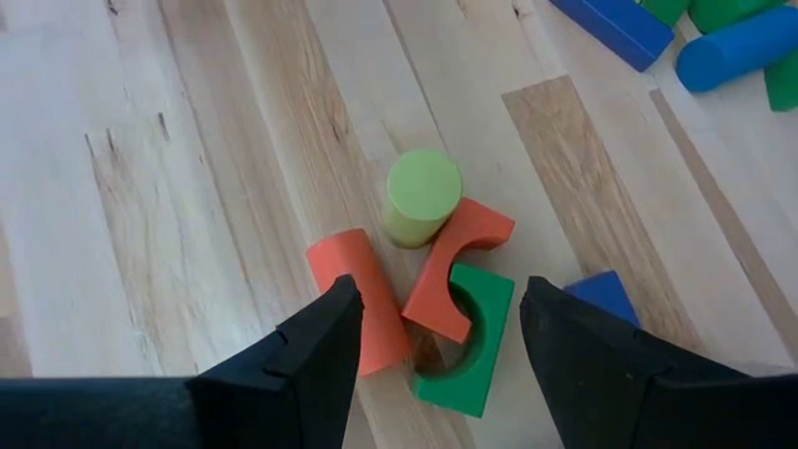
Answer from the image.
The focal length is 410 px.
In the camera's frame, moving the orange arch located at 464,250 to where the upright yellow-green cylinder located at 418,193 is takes 0.023 m left, 0.023 m up and 0.036 m back.
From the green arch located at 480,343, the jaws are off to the left as seen in the photo.
